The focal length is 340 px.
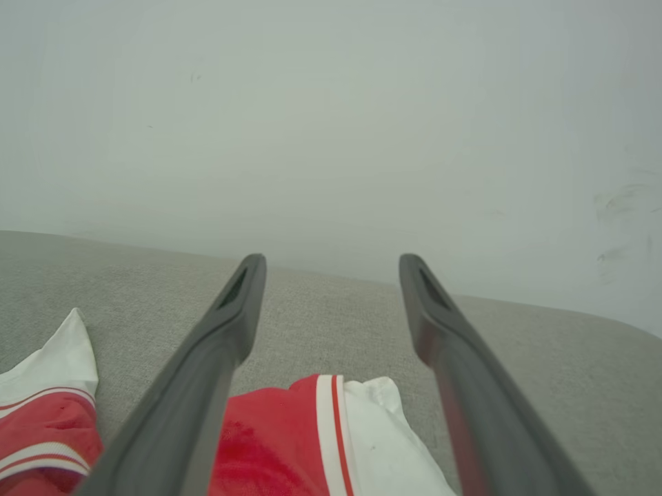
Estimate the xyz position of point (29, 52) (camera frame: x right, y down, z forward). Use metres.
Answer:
(-0.584, -0.380, 0.611)

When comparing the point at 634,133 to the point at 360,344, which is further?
the point at 634,133

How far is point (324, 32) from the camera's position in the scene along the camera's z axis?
1.713ft

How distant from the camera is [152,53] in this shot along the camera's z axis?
57.7 centimetres

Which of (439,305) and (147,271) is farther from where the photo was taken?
(147,271)

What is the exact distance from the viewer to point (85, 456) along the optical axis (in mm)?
172

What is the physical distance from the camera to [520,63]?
0.495 meters

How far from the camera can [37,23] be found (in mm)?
588

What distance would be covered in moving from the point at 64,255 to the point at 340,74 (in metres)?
0.500

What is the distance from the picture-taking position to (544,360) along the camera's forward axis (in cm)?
33.7

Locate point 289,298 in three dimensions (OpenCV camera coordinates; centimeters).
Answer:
(-5.0, 6.0, 39.9)

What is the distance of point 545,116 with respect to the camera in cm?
51.6

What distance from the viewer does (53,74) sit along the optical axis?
0.620m

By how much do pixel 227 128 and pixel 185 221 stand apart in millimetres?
217

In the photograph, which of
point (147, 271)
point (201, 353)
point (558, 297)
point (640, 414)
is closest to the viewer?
point (201, 353)

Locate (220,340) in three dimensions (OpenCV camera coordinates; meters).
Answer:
(-0.027, 0.022, 0.080)

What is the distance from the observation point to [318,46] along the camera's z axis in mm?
531

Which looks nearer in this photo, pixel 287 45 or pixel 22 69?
pixel 287 45

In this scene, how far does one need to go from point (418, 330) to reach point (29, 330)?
38.7 centimetres

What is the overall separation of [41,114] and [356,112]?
0.644m

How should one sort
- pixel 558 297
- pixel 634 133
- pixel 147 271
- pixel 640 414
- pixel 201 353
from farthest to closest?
pixel 558 297 → pixel 634 133 → pixel 147 271 → pixel 640 414 → pixel 201 353

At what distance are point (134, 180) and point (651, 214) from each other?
95.3 centimetres

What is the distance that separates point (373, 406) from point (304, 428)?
49 millimetres
